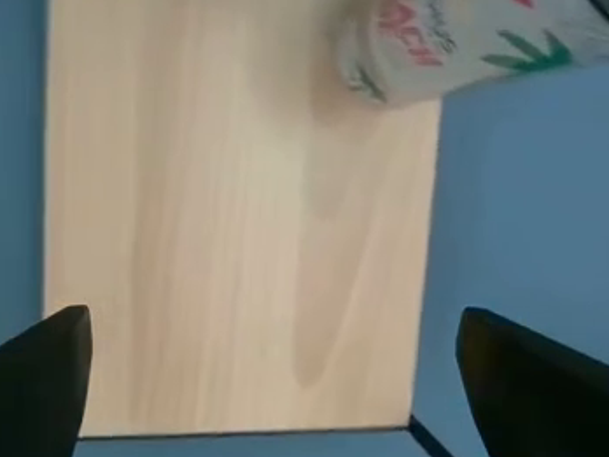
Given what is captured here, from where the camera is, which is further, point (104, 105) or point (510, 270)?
point (510, 270)

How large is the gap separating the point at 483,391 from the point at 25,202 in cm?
26.2

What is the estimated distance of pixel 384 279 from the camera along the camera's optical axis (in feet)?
0.993

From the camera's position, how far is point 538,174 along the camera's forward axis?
14.71 inches

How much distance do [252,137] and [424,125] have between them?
0.089m

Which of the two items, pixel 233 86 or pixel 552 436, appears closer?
pixel 552 436

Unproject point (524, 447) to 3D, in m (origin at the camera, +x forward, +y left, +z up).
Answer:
(0.090, -0.033, -0.033)

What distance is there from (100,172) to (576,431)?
0.224 metres

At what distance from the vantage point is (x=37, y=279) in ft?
0.962

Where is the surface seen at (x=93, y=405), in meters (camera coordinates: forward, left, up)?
(0.268, 0.104, -0.087)

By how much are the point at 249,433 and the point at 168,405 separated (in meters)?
0.046

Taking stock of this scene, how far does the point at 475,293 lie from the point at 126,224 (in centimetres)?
22.2

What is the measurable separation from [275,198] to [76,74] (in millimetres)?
109

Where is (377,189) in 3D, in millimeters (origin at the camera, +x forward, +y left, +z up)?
(297, -36, 19)

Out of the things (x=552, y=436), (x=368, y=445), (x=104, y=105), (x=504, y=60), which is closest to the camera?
(x=552, y=436)

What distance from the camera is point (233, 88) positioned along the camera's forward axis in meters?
0.269

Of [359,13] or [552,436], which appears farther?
[359,13]

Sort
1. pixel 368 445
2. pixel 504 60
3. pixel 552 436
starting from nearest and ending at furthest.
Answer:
pixel 552 436 < pixel 504 60 < pixel 368 445

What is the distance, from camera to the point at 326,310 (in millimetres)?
295

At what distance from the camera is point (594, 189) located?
388 mm

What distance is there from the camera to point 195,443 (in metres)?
0.325

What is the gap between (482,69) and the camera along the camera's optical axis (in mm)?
194

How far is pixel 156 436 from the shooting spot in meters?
0.306
